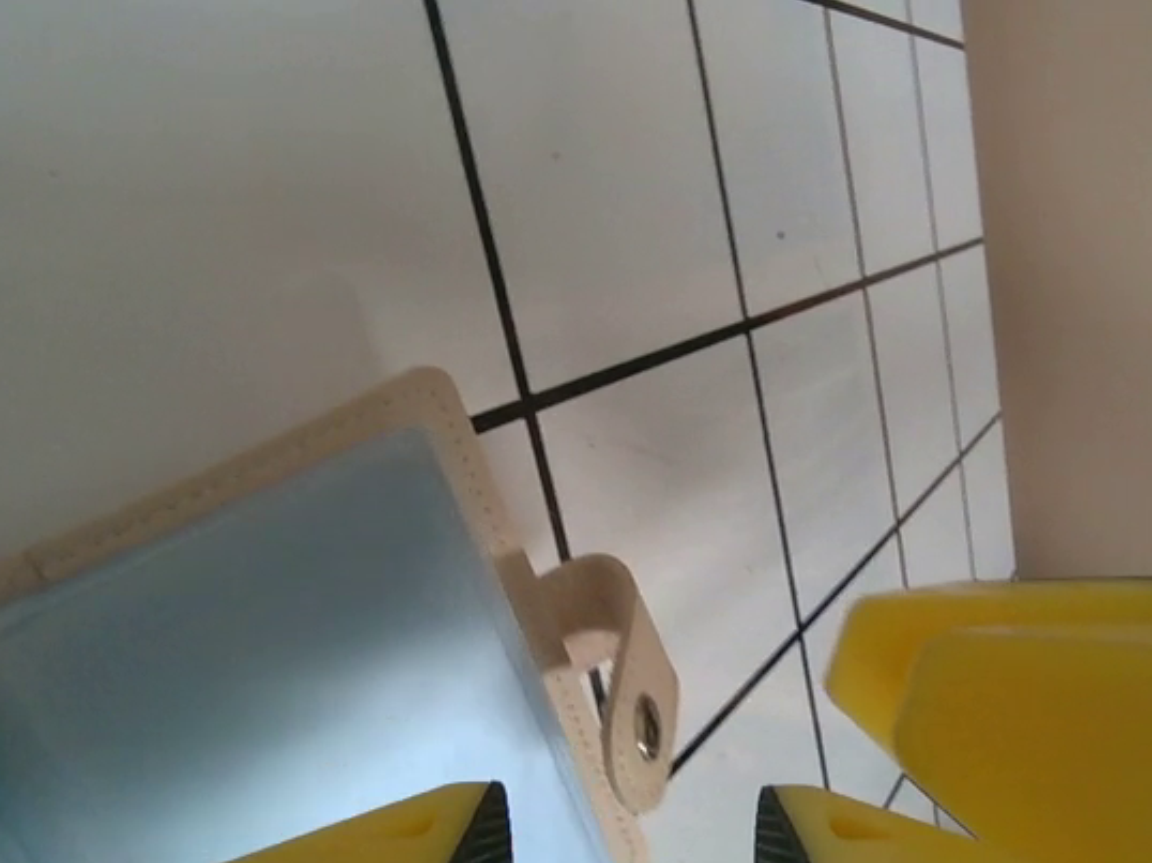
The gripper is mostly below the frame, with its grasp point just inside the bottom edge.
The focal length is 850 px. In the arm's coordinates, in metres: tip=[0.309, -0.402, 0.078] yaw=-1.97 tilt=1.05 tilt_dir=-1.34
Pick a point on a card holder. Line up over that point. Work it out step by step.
Card holder: pixel (238, 660)
Going straight down, the gripper lands at: (633, 823)
Offset right in the image ≈ -0.013 m
Offset up in the image ≈ 0.015 m
Image right, in the arm's axes = (cos(yaw), sin(yaw)) = (cos(-1.97), sin(-1.97)) = (-0.389, -0.921)
Image up, in the arm's axes = (-sin(yaw), cos(yaw)) = (0.921, -0.389)
Move = offset right * image right + offset up * image up = -0.013 * (-0.389, -0.921) + 0.015 * (0.921, -0.389) = (0.019, 0.006) m
Goal = tip + move = (0.309, -0.402) + (0.019, 0.006) = (0.328, -0.396) m
Length of the move = sqrt(0.019^2 + 0.006^2) = 0.01992 m
Already lined up (within 0.02 m)? 0.01992 < 0.02, so yes
